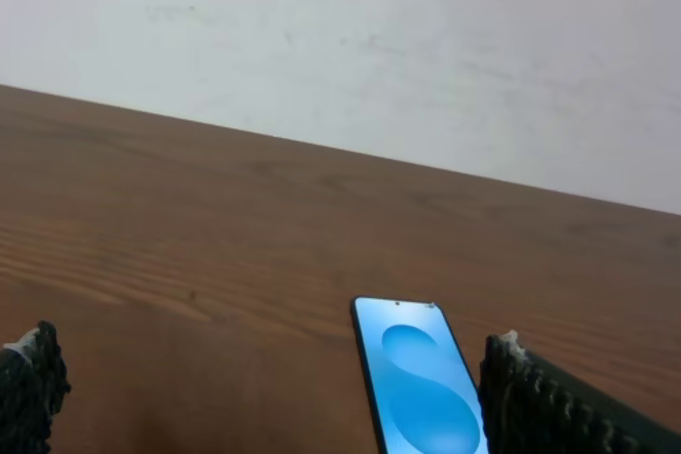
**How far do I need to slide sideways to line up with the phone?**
94 millimeters to the right, roughly.

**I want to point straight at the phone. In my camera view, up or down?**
Shift down, then it points at the phone.

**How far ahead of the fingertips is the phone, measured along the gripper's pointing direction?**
Close to 128 millimeters.

